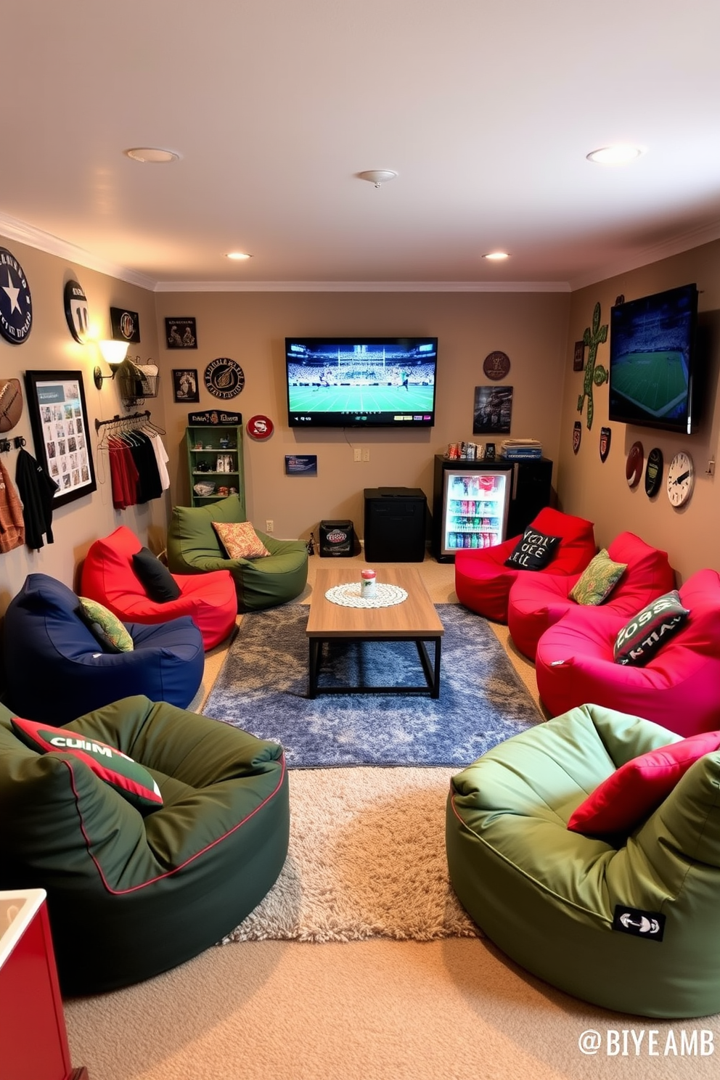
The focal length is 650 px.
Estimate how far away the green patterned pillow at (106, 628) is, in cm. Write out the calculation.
Opposite edges: (79, 596), (132, 651)
Physical size ≈ 40.7 cm
Apparent size = √((132 - 79)² + (651 - 596)²) = 76 px
Depth = focal length × physical size / apparent size = 650 × 40.7 / 76 = 348.1 cm
